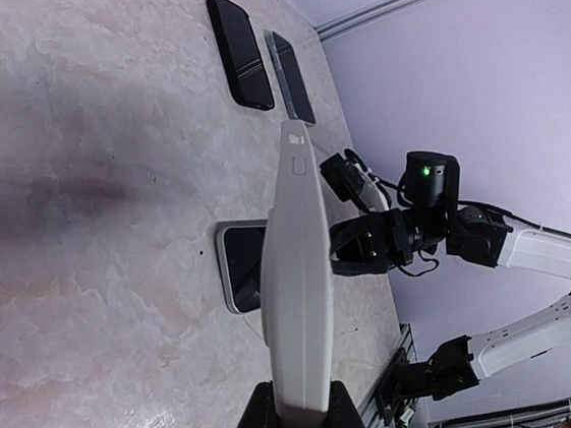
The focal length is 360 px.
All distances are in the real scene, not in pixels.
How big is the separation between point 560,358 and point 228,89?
2.721ft

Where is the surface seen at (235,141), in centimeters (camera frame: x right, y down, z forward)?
(-4.9, -7.1, 34.9)

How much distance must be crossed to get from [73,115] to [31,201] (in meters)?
0.065

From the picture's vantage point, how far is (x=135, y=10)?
0.853ft

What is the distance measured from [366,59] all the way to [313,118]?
1.215ft

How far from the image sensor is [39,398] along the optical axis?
13.1 cm

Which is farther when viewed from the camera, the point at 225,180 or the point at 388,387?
the point at 388,387

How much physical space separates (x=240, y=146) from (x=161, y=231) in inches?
5.79

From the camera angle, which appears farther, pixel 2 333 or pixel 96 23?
pixel 96 23

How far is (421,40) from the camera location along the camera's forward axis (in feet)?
2.382

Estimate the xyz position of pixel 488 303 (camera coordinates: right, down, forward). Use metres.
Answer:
(0.434, 0.192, 0.672)

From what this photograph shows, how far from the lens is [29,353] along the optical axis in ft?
0.443

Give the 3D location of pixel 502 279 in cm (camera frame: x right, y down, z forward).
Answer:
(45.8, 13.7, 65.8)

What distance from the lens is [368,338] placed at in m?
0.526

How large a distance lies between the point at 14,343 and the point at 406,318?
77.0 centimetres

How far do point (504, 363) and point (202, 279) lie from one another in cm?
48.0

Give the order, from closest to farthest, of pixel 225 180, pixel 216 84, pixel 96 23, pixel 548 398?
1. pixel 96 23
2. pixel 225 180
3. pixel 216 84
4. pixel 548 398

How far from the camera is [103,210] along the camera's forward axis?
0.200m

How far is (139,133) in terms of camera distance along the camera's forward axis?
241 millimetres

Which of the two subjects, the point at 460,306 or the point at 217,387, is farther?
the point at 460,306

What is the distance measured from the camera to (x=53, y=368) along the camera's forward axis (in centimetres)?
14.3

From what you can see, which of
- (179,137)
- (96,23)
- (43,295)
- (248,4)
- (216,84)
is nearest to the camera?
(43,295)

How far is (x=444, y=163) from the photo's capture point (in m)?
0.399
